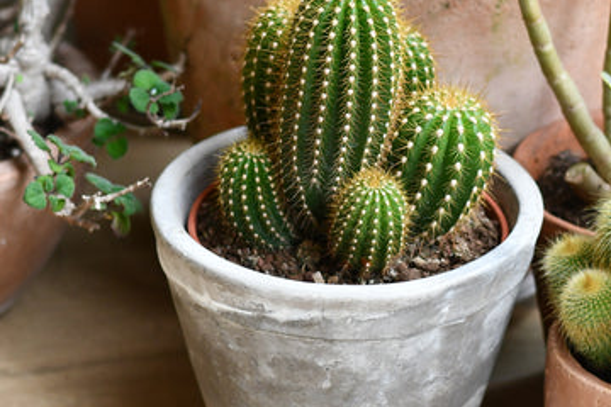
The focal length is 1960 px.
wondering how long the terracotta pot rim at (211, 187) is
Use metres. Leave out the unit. 0.114
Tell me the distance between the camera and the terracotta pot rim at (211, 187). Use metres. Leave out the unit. 0.710
